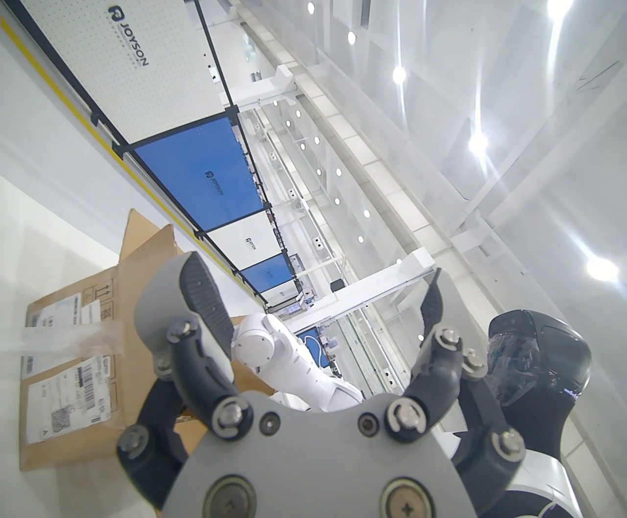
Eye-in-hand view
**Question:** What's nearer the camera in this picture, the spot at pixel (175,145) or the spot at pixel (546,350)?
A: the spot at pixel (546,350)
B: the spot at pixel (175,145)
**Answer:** A

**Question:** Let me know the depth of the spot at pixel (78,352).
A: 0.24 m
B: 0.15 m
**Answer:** A

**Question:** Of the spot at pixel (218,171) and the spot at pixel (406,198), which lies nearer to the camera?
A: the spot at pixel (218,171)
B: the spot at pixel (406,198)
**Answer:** A

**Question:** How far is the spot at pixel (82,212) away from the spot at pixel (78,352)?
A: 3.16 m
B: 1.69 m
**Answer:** B

